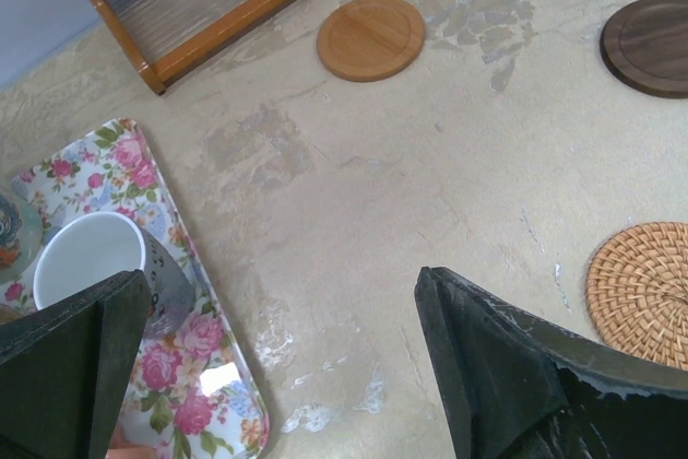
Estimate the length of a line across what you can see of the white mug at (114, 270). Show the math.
True size ≈ 9.6 cm
Opposite edges: (42, 251), (194, 291)
Size in the image = √((194 - 42)² + (291 - 251)²) = 157 px
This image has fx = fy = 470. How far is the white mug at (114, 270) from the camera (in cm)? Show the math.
Depth = focal length × true size / size in the image = 470 × 9.6 / 157 = 28.7 cm
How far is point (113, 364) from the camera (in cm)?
12.2
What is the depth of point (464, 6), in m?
0.39
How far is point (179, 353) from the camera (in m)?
0.32
